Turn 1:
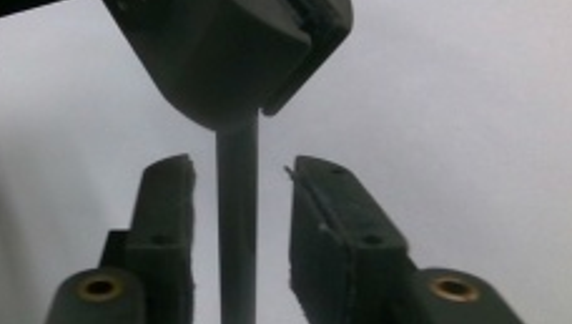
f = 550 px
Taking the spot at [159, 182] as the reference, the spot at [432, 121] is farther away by eight inches.
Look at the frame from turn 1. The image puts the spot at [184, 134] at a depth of twelve inches.
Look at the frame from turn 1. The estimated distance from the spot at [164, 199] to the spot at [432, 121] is nine inches.
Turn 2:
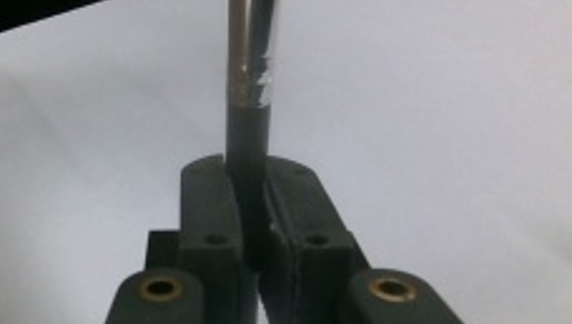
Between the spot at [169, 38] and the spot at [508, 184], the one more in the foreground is the spot at [508, 184].
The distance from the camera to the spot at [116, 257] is ten inches.
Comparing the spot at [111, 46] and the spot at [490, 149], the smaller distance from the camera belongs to the spot at [490, 149].
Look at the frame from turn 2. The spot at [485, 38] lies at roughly sixteen inches from the camera.
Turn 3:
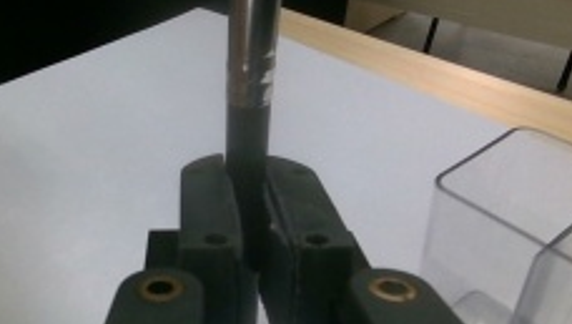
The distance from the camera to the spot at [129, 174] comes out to fifteen inches.
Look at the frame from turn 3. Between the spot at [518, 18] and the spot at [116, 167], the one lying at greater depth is the spot at [518, 18].
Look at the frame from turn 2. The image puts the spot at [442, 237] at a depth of ten inches.
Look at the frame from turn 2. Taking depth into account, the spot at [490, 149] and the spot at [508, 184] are one inch apart.
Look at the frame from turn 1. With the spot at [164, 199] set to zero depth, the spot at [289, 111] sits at nine inches.
